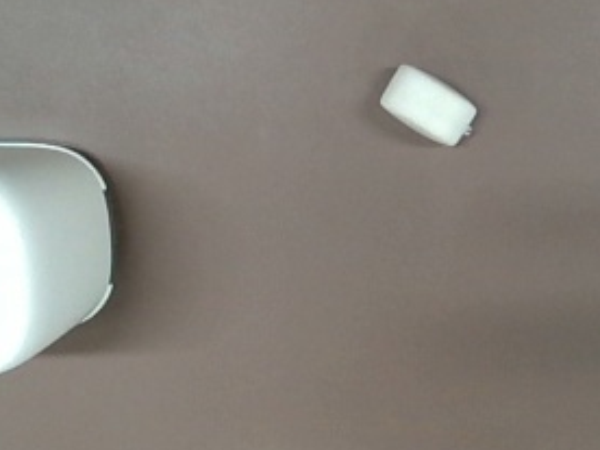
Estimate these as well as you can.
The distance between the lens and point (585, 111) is 0.602 m.
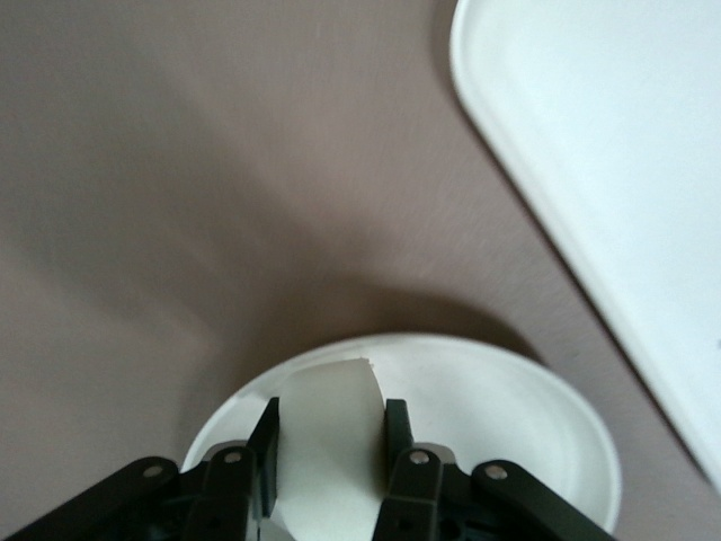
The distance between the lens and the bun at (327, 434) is 0.130 m.
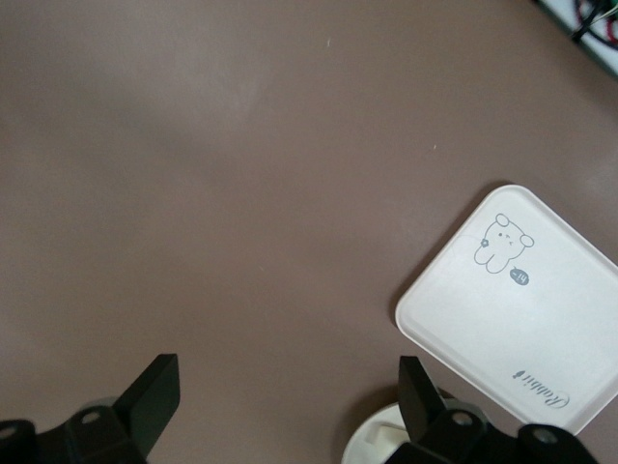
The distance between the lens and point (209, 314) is 0.454 m.
